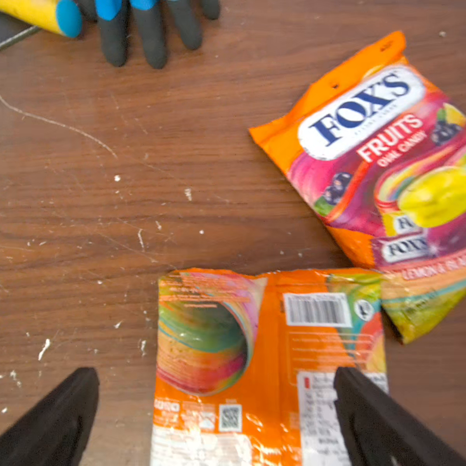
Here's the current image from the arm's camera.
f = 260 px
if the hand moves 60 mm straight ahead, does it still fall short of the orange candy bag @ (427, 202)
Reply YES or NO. YES
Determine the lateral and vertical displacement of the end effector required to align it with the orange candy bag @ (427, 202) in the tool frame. The gripper should go 140 mm to the right and 31 mm up.
